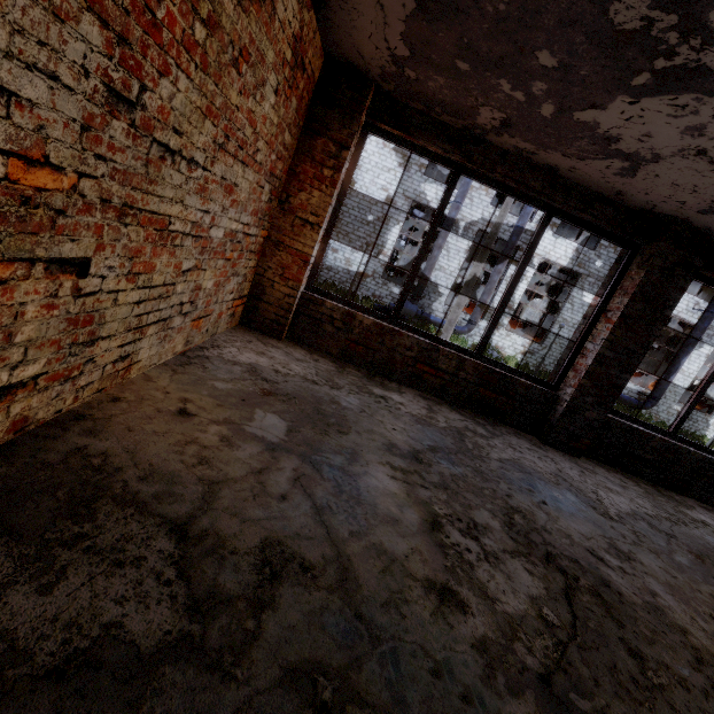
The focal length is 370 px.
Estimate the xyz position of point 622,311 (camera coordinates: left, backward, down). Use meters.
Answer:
(-3.39, -4.65, -0.58)

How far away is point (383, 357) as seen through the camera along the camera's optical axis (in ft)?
16.7

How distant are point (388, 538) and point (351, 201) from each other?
76.1 ft

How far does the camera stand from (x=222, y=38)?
2.14 metres

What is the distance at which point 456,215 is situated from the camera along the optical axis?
21636 millimetres

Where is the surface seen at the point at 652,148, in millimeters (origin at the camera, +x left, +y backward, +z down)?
(-2580, -3174, -1818)

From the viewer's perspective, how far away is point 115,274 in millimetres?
2039

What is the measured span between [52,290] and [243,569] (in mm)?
1503

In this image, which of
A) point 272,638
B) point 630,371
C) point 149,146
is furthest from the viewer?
point 630,371

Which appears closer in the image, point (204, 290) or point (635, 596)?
point (635, 596)

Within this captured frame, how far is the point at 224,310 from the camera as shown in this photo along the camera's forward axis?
408 centimetres

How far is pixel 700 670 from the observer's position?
83.4 inches

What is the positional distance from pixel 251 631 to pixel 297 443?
1.38 m

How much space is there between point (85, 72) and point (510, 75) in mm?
3065

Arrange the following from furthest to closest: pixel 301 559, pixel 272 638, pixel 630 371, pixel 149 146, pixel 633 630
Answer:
pixel 630 371 > pixel 633 630 > pixel 149 146 > pixel 301 559 > pixel 272 638

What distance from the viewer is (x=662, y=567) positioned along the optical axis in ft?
10.2

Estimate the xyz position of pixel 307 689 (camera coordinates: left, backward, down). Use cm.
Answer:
(17, -128, 115)

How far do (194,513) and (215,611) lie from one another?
496mm

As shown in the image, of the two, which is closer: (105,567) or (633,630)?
(105,567)

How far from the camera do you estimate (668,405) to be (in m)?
25.6

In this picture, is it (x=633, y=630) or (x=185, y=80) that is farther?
(x=633, y=630)

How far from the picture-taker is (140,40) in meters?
1.59

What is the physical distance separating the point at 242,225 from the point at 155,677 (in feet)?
11.2
